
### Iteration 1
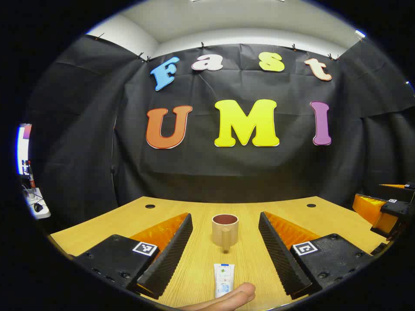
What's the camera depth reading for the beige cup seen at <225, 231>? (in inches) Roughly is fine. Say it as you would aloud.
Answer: eleven inches
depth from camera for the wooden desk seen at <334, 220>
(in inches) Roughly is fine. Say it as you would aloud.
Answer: eleven inches

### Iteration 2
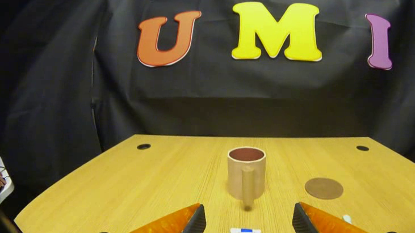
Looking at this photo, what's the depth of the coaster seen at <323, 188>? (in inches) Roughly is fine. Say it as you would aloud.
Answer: eleven inches
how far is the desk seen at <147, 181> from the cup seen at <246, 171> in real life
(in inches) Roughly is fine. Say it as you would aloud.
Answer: ten inches
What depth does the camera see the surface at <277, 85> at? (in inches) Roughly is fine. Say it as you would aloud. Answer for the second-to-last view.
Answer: twenty-five inches
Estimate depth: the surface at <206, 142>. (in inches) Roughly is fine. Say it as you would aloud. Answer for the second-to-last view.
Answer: twenty-seven inches
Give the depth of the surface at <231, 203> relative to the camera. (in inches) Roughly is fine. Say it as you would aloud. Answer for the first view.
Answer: twenty-six inches
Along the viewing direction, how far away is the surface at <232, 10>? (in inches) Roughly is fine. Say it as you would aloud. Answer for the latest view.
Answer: twenty-three inches
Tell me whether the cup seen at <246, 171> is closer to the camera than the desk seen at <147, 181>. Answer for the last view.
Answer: yep
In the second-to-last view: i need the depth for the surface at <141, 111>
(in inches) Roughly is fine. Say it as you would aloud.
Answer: thirty inches
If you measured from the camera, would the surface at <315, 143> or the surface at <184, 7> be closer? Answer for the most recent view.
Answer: the surface at <315, 143>
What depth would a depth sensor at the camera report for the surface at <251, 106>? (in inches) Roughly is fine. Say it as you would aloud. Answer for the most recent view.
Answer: twenty-five inches
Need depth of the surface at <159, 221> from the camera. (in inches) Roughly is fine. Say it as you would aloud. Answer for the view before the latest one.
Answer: seventeen inches
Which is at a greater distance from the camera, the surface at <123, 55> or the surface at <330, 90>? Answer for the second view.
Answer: the surface at <123, 55>
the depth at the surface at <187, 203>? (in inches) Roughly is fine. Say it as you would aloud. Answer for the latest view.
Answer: twelve inches
